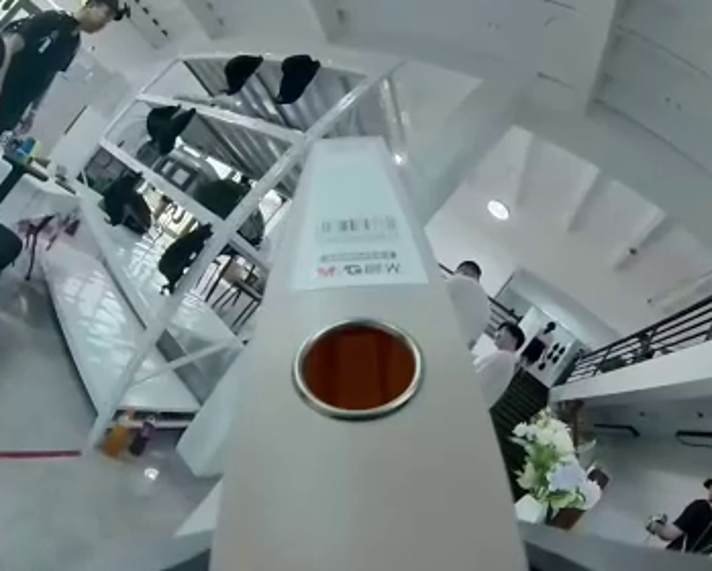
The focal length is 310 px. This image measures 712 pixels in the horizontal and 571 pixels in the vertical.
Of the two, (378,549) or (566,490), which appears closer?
(378,549)

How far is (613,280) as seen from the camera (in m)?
6.082

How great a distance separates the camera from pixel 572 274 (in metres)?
6.565

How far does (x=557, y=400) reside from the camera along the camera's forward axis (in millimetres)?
4690

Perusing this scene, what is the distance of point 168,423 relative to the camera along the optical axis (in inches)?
47.43

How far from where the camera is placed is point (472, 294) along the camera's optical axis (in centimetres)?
192.3

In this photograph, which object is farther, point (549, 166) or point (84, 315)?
point (549, 166)

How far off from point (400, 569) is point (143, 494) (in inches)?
52.90

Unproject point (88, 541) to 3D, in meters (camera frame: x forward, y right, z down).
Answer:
(0.530, -0.824, 0.702)

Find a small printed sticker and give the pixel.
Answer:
[362, 253]

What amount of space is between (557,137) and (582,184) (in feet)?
18.538

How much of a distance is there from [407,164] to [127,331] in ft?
5.948

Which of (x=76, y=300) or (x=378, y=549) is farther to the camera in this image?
(x=76, y=300)

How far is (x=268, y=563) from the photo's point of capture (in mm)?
60

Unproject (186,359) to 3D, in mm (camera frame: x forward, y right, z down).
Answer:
(1154, -704, 280)

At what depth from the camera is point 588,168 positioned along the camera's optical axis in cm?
540.0

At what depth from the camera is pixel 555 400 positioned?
15.818 ft

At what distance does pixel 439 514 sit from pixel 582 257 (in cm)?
843.9
